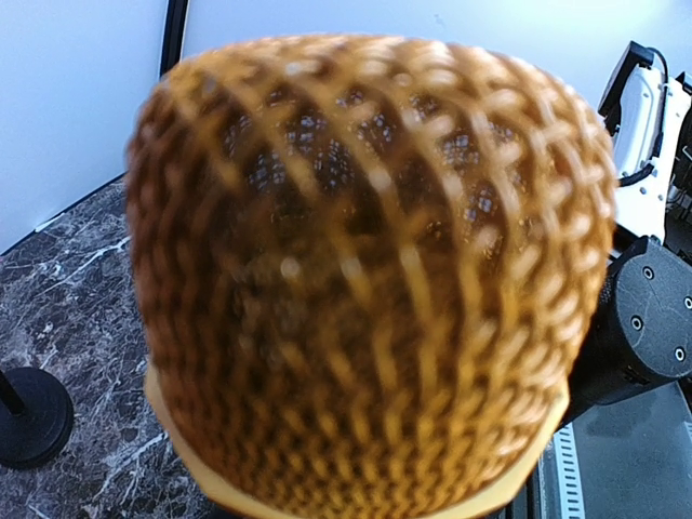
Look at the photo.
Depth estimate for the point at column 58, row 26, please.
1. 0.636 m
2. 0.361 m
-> 2. 0.361 m
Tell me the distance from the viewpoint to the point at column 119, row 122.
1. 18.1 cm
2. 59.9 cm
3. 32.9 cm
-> 2. 59.9 cm
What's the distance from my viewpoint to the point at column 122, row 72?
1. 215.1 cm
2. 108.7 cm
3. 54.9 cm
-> 3. 54.9 cm
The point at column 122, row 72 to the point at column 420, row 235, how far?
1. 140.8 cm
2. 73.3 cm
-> 2. 73.3 cm
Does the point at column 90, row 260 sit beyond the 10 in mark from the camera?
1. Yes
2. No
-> 1. Yes
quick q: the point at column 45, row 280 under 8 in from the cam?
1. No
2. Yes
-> 1. No
